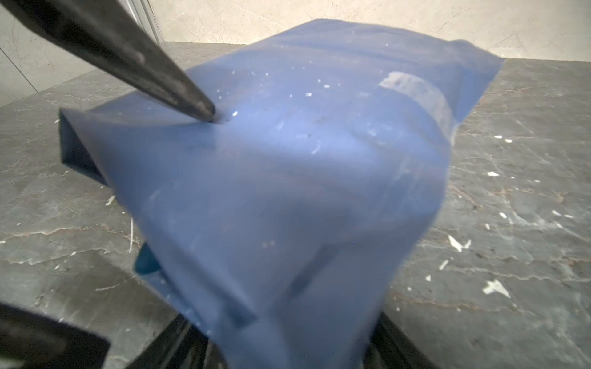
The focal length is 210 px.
more distant of the point at <523, 125> / the point at <45, 299>: The point at <523, 125>
the point at <369, 334> distance from viewpoint: 0.077 m
more remote of the point at <507, 157> and the point at <152, 25>: The point at <152, 25>
deeper of the point at <111, 224> and the point at <528, 74>: The point at <528, 74>
3D dist the point at <111, 224> to the point at <523, 125>: 0.355 m
the point at <507, 157>–the point at <152, 25> distance: 0.742 m
